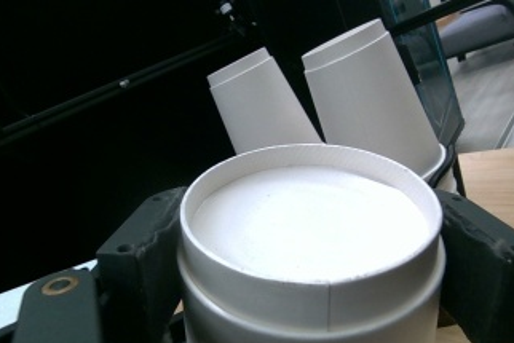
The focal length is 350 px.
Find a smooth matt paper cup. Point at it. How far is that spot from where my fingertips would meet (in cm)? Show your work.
Where the fingertips would meet: at (302, 211), depth ≈ 11.2 cm
Smooth matt paper cup: at (312, 256), depth ≈ 8.1 cm
Forward = object depth - fingertip depth = 8.1 - 11.2 = -3.1 cm
Right of the fingertips ≈ 0.0 cm
Down from the fingertips ≈ 0.9 cm
Distance = sqrt(forward^2 + right^2 + down^2) = sqrt((-3.1)^2 + 0.0^2 + 0.9^2) = 3.2 cm
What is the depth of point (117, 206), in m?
1.09
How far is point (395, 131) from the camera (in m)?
0.24
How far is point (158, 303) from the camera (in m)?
0.07
